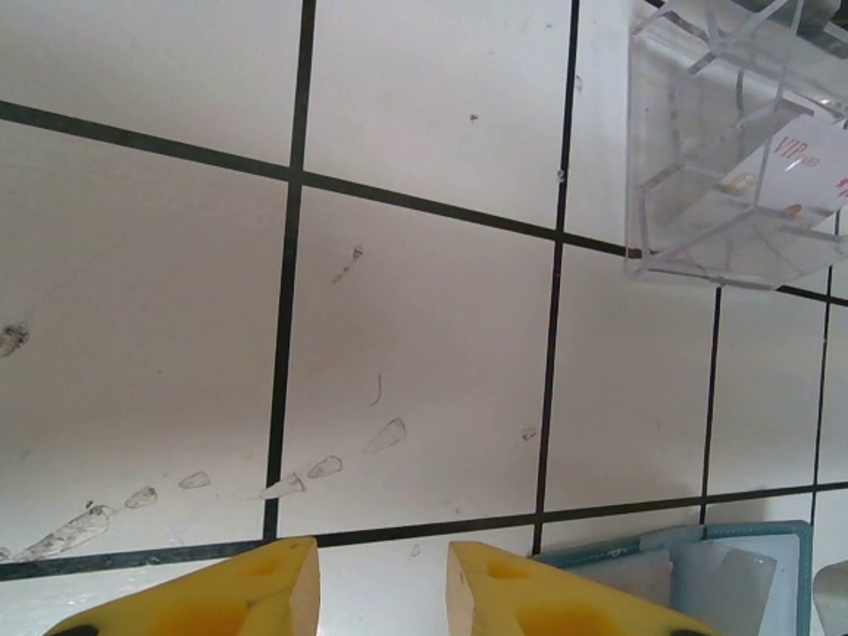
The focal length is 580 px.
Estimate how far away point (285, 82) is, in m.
0.154
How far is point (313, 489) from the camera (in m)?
0.163
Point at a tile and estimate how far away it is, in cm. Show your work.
Pixel: (418, 348)
Endpoints: (406, 523), (428, 215)
Apparent span = √((428 - 406)² + (523 - 215)²) = 309 px
Real span ≈ 9.4 cm
Depth = focal length · real span / apparent span = 580 · 9.4 / 309 = 17.6 cm
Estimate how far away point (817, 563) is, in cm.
30.8
